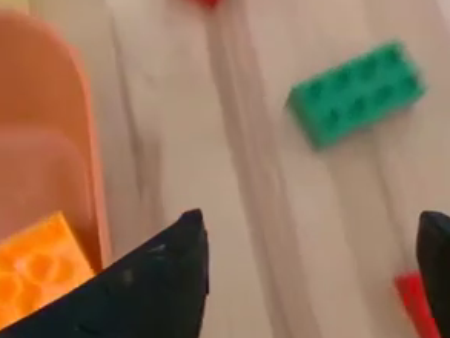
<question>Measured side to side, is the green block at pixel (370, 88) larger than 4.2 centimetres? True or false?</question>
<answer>false</answer>
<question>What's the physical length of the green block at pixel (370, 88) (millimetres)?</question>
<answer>65</answer>
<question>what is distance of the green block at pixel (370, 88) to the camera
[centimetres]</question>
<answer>24.3</answer>
